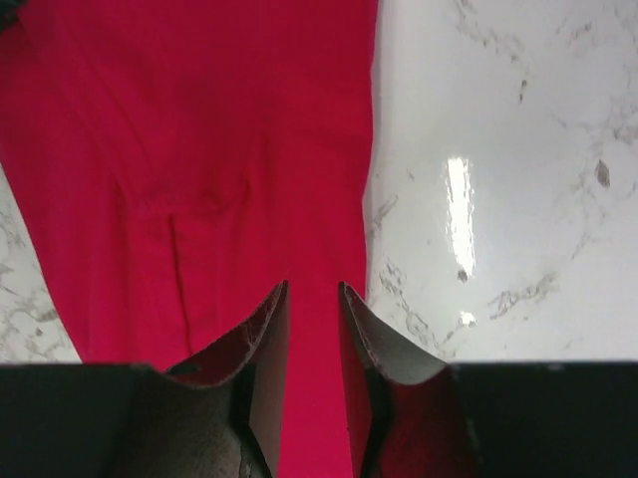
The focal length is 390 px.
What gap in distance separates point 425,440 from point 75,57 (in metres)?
0.235

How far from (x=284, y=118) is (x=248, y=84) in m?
0.024

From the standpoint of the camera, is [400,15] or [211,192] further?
[211,192]

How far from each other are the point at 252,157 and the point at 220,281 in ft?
0.248

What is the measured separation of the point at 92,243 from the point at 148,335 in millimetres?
70

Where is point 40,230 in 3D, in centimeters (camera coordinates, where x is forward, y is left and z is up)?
(24.9, 17.9, 0.6)

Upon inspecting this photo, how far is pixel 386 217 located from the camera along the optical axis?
0.685 feet

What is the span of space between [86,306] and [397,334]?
242mm

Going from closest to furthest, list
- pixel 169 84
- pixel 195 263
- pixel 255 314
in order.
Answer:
1. pixel 255 314
2. pixel 169 84
3. pixel 195 263

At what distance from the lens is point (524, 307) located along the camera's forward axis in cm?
21.1

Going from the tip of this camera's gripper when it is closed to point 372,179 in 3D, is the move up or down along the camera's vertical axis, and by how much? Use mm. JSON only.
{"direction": "up", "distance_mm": 52}

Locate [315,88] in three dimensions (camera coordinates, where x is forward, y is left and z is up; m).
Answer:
(0.186, 0.001, 0.073)

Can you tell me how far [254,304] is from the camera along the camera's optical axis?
0.229 m

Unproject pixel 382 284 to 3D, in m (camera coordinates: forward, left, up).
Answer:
(0.222, -0.037, -0.025)

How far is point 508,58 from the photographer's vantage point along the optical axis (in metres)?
0.173

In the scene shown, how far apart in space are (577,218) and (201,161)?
0.193 metres

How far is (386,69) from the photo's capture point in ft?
0.604

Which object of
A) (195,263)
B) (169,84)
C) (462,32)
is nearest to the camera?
(462,32)

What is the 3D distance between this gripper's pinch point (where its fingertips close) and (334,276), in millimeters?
69

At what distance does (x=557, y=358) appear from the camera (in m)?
0.217

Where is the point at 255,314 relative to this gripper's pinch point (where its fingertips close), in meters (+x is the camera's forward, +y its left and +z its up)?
(-0.037, 0.016, -0.001)

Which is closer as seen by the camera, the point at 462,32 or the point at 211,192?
the point at 462,32

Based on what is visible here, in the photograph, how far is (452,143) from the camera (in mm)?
190

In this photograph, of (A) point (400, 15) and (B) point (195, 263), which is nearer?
(A) point (400, 15)

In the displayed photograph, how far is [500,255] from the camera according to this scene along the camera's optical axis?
20.4 centimetres

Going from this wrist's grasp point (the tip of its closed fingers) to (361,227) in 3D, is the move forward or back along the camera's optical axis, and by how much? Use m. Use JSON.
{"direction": "forward", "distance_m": 0.057}

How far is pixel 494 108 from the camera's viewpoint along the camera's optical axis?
0.181 m
